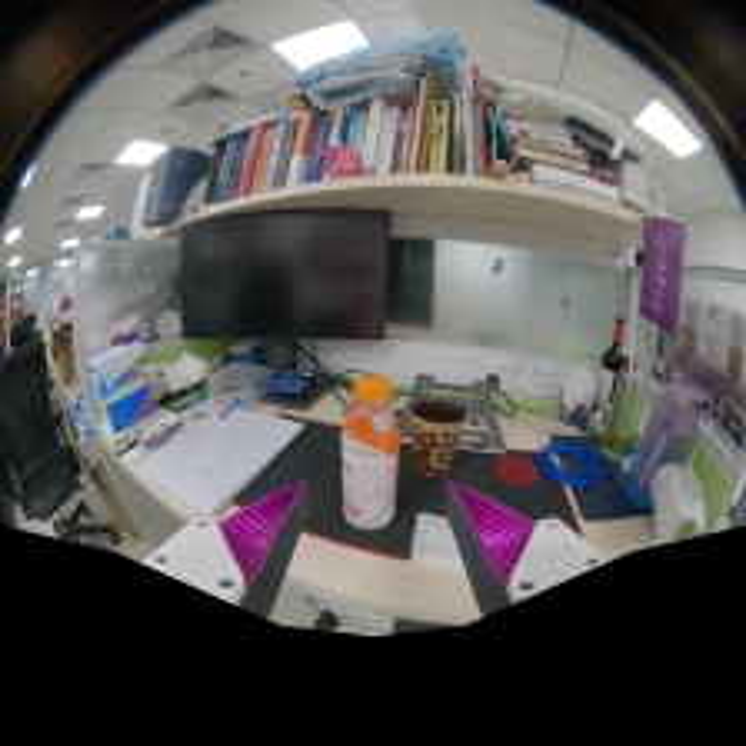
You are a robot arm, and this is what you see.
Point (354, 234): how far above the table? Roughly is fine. 0.39 metres.
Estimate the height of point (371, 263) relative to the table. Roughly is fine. 0.32 metres.
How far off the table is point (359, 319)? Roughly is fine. 0.19 metres.
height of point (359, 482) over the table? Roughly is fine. 0.08 metres.
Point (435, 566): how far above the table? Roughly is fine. 0.00 metres.
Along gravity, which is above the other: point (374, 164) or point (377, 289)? Point (374, 164).
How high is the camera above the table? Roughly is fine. 0.30 metres.
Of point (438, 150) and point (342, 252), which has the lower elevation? Point (342, 252).
